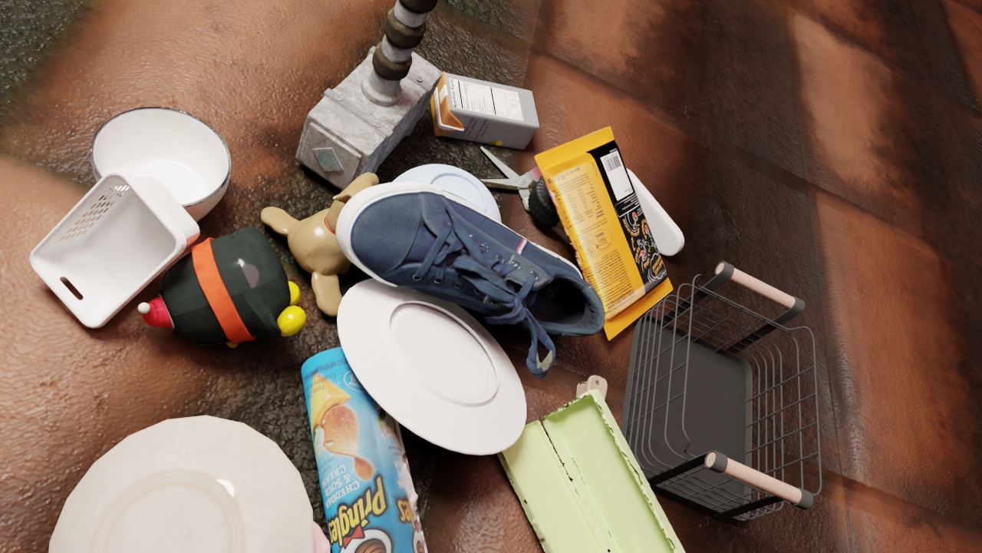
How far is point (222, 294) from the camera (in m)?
0.560
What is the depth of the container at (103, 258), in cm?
58.0
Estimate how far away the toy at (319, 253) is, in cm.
68.5
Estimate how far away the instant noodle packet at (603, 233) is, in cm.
82.6
